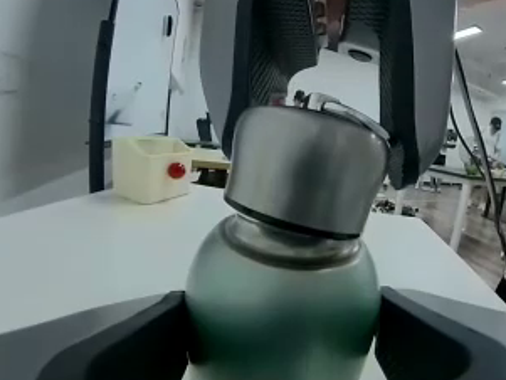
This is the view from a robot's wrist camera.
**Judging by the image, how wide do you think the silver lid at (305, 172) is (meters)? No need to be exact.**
0.05 m.

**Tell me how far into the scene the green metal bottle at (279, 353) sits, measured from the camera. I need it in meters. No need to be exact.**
0.07 m.

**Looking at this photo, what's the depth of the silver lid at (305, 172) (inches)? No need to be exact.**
3 in.

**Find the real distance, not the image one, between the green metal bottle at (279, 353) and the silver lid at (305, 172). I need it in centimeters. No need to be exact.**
6 cm.

